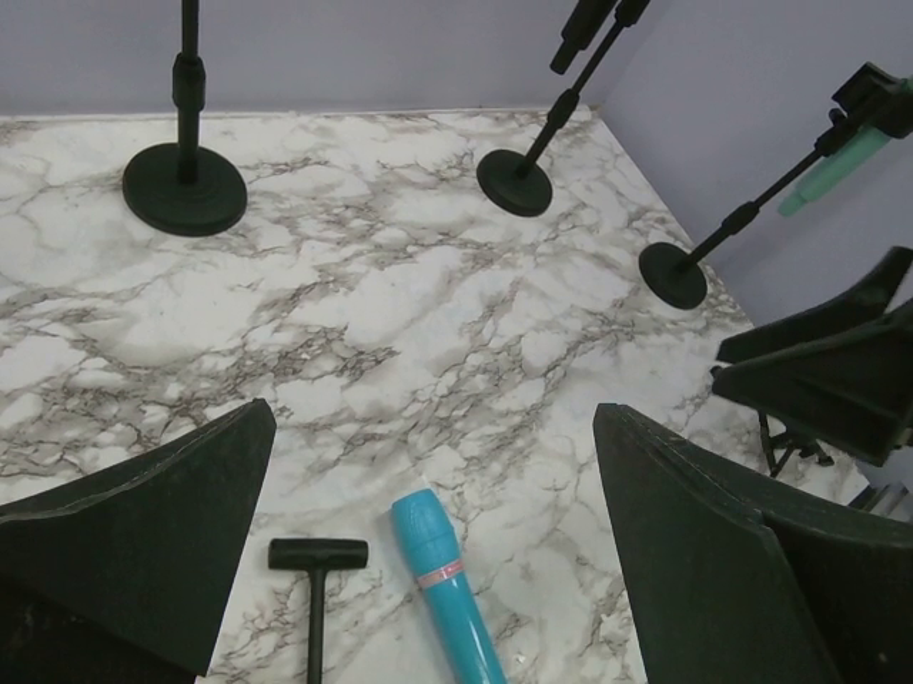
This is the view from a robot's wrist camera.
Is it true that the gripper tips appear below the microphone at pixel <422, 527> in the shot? no
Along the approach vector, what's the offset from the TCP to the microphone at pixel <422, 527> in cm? 8.9
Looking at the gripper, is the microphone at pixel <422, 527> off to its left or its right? left
